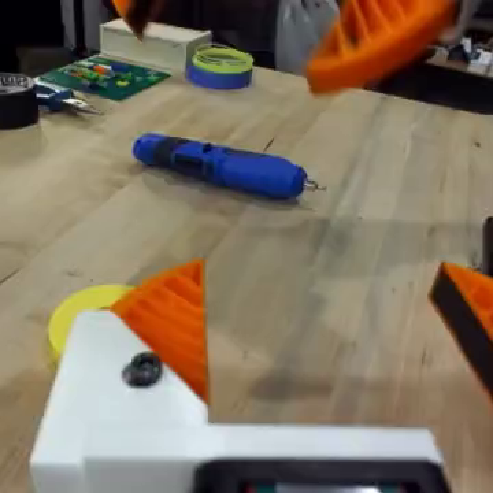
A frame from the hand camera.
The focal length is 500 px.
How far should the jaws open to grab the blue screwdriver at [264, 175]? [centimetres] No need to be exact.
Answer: About 4 cm across.
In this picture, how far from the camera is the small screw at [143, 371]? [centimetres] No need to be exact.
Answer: Maybe 13 cm.
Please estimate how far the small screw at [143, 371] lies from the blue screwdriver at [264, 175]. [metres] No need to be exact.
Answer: I get 0.44 m.
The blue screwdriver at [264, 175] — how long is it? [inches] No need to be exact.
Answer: About 9 in.
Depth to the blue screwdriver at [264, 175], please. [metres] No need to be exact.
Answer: The depth is 0.54 m.
